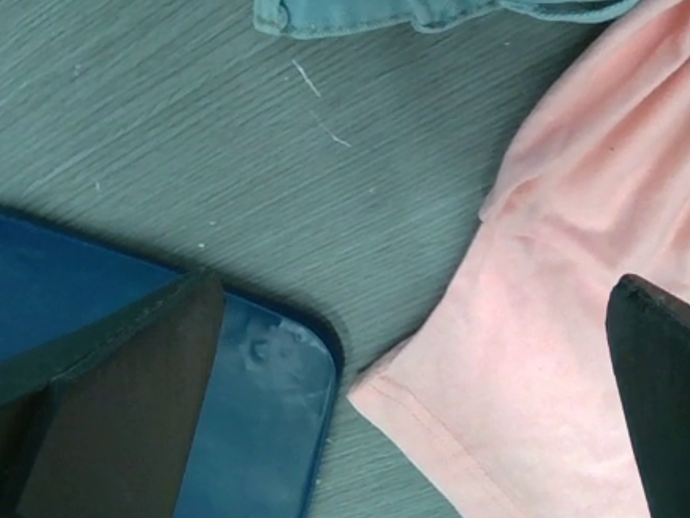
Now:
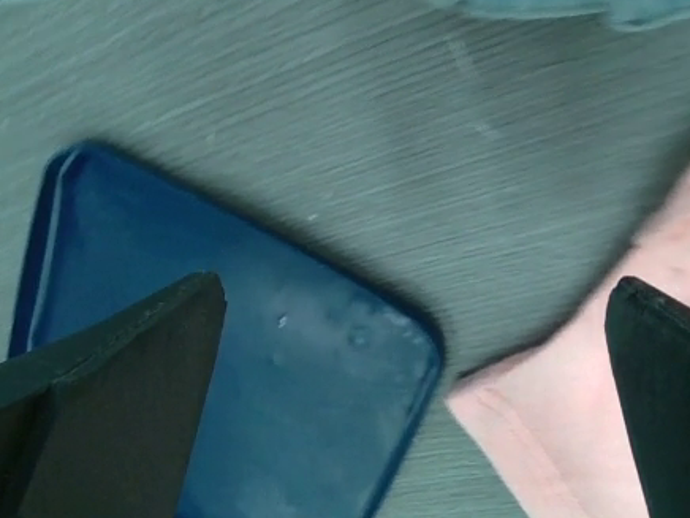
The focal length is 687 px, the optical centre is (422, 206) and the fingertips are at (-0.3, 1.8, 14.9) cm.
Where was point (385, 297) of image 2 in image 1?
[278, 309]
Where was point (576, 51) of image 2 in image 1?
[404, 58]
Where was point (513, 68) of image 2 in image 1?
[353, 82]
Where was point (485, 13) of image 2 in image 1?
[309, 34]
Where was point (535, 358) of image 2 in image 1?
[418, 341]
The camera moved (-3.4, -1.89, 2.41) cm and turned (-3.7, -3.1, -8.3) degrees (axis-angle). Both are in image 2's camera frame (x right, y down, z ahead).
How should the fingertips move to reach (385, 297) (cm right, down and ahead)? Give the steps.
In image 1: (278, 309)
Lens distortion: small
Without the rotation = (278, 309) rotated by (3.7, 3.1, 8.3) degrees = (307, 245)
Shift in x = 307 - 385 = -78 px
Pixels from centre = 307 - 422 = -115 px
Depth = (focal length * move right - pixels from centre * move ahead) / shift = (687 * (-3.4) - (-115) * 2.41) / (-78) = (-2335.8 - (-277.15)) / (-78) = -2058.65 / (-78) = 26.4 cm
Right of the camera = (x - centre x) * depth / focal length = (385 - 422) * 26.4 / 687 = -1.4 cm
Down from the camera = (y - centre y) * depth / focal length = (297 - 206) * 26.4 / 687 = 3.5 cm
Offset = (right, down, depth) - fingertips = (-1.4, 3.5, 26.4) - (-0.3, 1.8, 14.9) = (-1.1, 1.7, 11.5) cm
Between the fingers? no
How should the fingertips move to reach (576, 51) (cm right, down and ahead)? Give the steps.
In image 1: (404, 58)
Lens distortion: small
Without the rotation = (404, 58) rotated by (3.7, 3.1, 8.3) degrees = (466, 12)
Shift in x = 466 - 576 = -110 px
Pixels from centre = 466 - 422 = 44 px
Depth = (focal length * move right - pixels from centre * move ahead) / shift = (687 * (-3.4) - 44 * 2.41) / (-110) = (-2335.8 - 106.04) / (-110) = -2441.84 / (-110) = 22.2 cm
Right of the camera = (x - centre x) * depth / focal length = (576 - 422) * 22.2 / 687 = 5.0 cm
Down from the camera = (y - centre y) * depth / focal length = (51 - 206) * 22.2 / 687 = -5.0 cm
Offset = (right, down, depth) - fingertips = (5.0, -5.0, 22.2) - (-0.3, 1.8, 14.9) = (5.3, -6.8, 7.3) cm
Between the fingers? no
